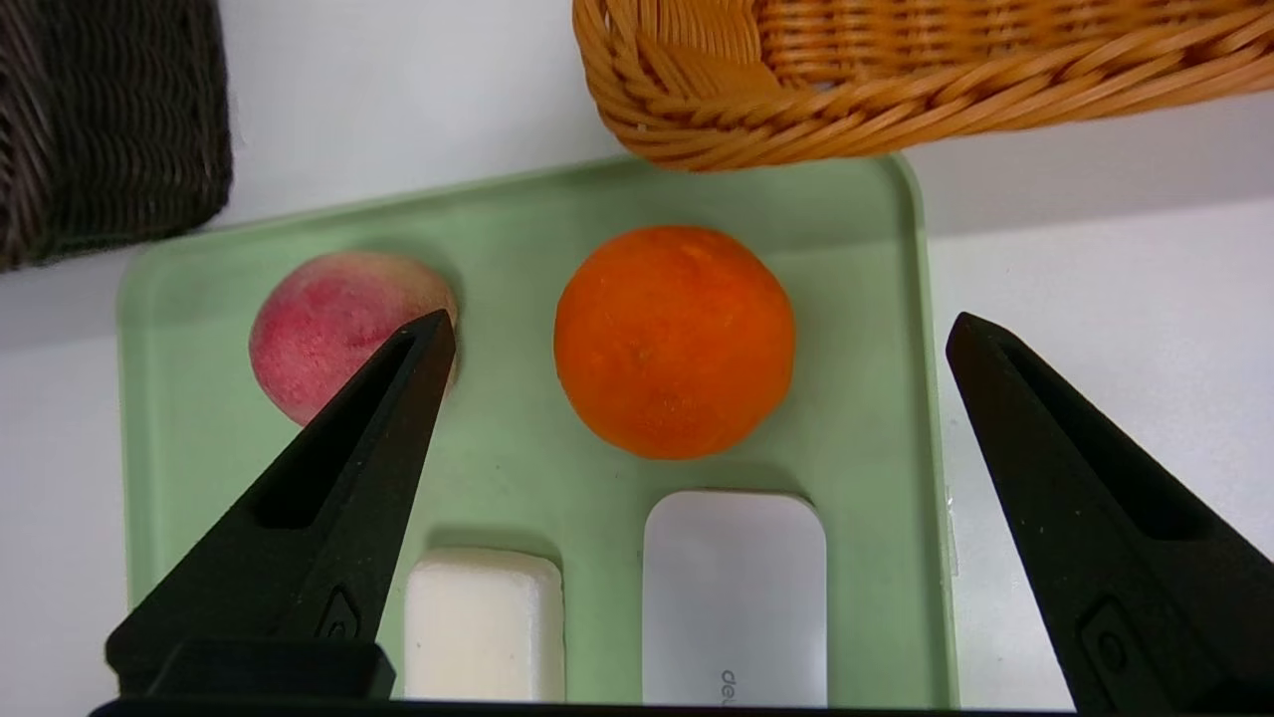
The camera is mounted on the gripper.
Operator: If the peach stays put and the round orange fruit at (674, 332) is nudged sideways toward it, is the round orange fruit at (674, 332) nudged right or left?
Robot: Left
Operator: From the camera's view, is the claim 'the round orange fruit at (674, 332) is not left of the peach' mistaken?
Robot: No
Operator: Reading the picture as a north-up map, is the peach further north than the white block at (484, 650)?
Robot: Yes
